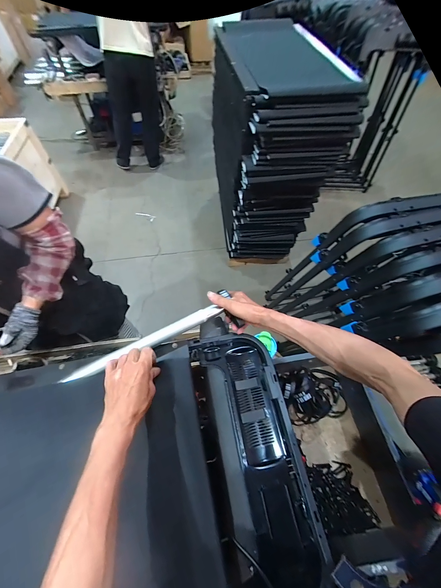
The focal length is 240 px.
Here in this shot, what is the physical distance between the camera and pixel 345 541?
2.059 ft

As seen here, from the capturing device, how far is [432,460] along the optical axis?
27.4cm

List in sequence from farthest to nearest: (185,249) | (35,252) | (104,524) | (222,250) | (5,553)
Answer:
(185,249)
(222,250)
(35,252)
(5,553)
(104,524)

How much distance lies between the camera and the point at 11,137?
161.8 centimetres

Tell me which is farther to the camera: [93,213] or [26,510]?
[93,213]

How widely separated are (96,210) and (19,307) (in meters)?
1.621

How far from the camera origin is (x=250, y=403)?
0.557 m

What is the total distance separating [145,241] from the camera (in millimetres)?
1911

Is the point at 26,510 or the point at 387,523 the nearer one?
the point at 26,510

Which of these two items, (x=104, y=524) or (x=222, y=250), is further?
(x=222, y=250)

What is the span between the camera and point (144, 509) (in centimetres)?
41.8

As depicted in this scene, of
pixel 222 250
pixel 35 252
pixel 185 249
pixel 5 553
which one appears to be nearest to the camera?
pixel 5 553

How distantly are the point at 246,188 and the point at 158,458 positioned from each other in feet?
3.575

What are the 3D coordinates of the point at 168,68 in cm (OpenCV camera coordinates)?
(-46.8, -202.5, 214.3)

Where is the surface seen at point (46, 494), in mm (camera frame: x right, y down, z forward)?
(-371, 426, 507)

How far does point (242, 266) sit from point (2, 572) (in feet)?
5.173

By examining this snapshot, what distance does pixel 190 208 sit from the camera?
1.995 meters

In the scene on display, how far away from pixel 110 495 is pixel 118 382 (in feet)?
0.505

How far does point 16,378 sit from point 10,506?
0.244m

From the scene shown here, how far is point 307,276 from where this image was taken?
3.240 ft

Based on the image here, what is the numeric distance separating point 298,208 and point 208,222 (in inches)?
33.02

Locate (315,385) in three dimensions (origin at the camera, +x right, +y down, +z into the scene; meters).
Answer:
(0.319, 0.307, 0.802)

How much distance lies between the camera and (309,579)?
43.6cm
